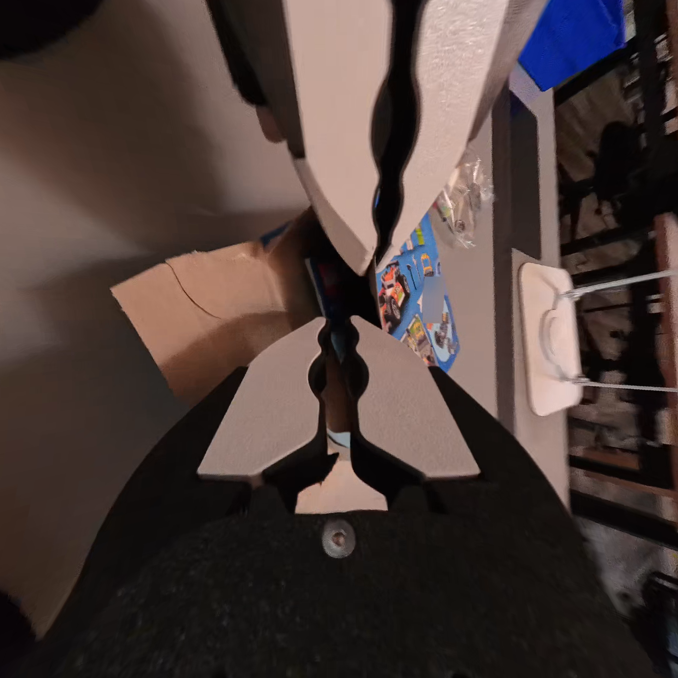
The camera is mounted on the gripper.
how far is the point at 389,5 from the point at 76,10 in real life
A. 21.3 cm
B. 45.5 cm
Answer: A
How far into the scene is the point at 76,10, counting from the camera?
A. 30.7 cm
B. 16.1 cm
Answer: B
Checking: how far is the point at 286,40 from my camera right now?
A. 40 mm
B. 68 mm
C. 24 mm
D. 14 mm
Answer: B
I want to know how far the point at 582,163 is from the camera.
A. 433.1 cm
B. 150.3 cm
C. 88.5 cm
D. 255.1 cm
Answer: D
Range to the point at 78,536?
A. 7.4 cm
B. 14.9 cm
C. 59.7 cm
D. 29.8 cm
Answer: B
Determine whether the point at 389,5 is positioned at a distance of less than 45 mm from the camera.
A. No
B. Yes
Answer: A
